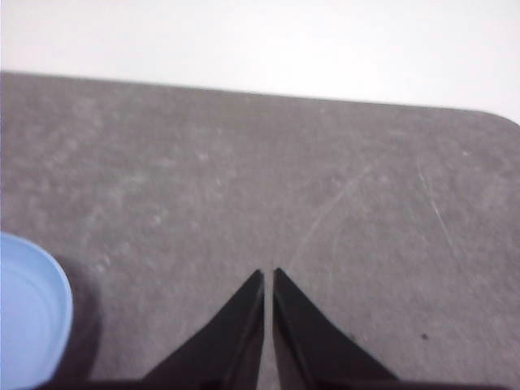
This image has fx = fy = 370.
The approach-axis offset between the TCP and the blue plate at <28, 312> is 3.8 inches.
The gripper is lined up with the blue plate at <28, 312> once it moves 6.3 inches to the left and 3.5 inches down.
